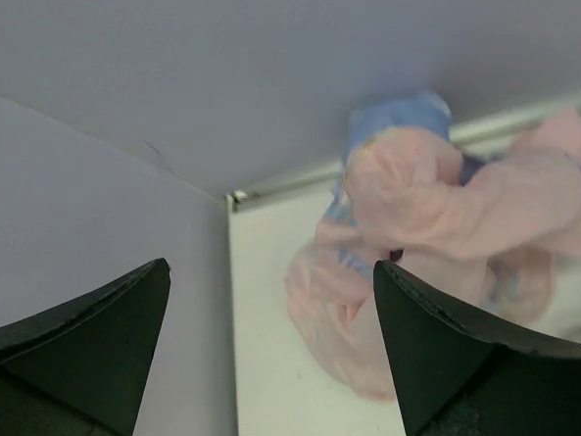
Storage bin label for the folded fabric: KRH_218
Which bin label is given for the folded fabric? The folded fabric's bin label is KRH_218.
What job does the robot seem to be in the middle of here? Handling crumpled cloth
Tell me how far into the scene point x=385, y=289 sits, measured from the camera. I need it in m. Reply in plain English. Measured from the camera, point x=385, y=289 is 0.134 m away.
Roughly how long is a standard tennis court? A standard tennis court is about 23.8 metres long.
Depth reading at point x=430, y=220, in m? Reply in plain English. In camera coordinates, point x=430, y=220 has a depth of 0.296 m.
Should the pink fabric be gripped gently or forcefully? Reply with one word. Gently
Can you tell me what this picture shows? Two dark gripper fingers are pointed at a crumpled heap of pale pink and blue fabric on a white surface, with plain grey panels around it.
